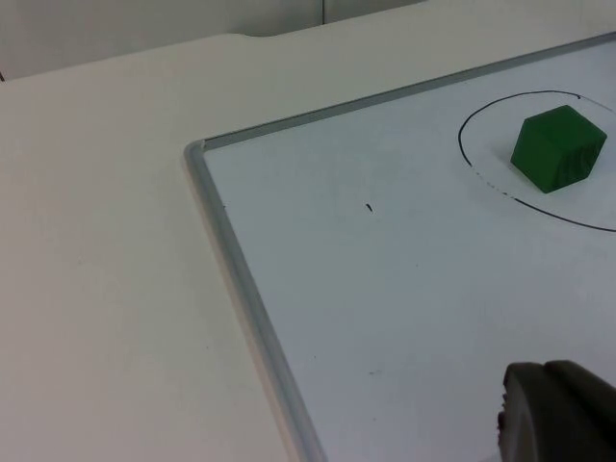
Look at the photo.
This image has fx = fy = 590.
Operator: Is the spot at pixel 500,37 nearer to the camera than the spot at pixel 295,422, or the other way round?
Robot: The spot at pixel 295,422
Operator: how far is it the spot at pixel 199,176 to the spot at pixel 188,59
(in cm) Round it.
Robot: 21cm
Operator: The spot at pixel 456,372 nearer to the lens than the spot at pixel 188,59? Reply YES or NO.
Robot: YES
Operator: What's the spatial distance between the spot at pixel 445,313 and the spot at pixel 456,372, in cm? Round it.
Robot: 5cm
